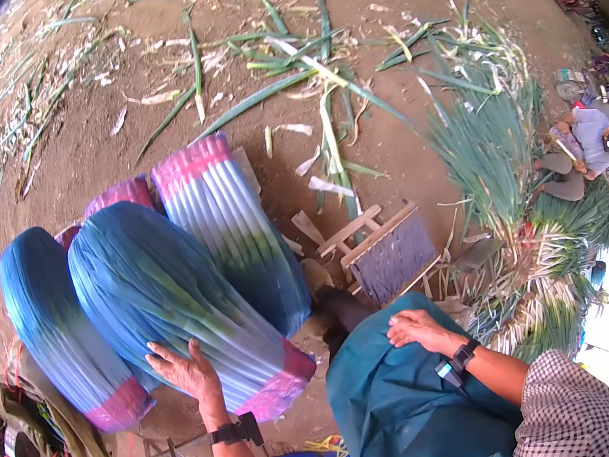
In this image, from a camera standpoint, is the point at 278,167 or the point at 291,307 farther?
the point at 278,167

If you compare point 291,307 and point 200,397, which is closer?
point 200,397

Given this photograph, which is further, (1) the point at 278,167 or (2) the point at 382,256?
(1) the point at 278,167

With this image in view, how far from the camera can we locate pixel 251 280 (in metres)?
0.70

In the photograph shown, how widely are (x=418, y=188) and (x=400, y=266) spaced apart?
0.48 m

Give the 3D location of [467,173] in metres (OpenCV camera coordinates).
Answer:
(0.802, -0.281, 1.087)

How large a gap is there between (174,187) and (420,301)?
0.76 metres

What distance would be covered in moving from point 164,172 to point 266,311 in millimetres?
509

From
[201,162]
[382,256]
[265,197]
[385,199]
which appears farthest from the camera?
[385,199]

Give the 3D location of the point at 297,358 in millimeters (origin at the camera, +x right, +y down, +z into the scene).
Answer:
(-24, 339, 620)

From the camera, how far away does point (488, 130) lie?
3.423 feet

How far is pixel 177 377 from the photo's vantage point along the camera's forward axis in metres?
0.40

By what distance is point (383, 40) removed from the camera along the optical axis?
3.320 feet

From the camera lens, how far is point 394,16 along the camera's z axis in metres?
1.04

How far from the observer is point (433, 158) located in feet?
3.62

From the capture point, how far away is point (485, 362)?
0.34 m

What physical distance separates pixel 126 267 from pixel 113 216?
113mm

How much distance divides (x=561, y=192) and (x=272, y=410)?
215.8 centimetres

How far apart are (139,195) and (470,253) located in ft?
4.82

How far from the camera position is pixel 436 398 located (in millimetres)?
392

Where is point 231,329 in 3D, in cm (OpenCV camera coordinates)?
(-15.7, 21.2, 50.6)

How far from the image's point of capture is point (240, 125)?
891 millimetres

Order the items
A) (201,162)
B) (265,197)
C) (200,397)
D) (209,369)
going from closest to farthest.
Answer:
(200,397), (209,369), (201,162), (265,197)
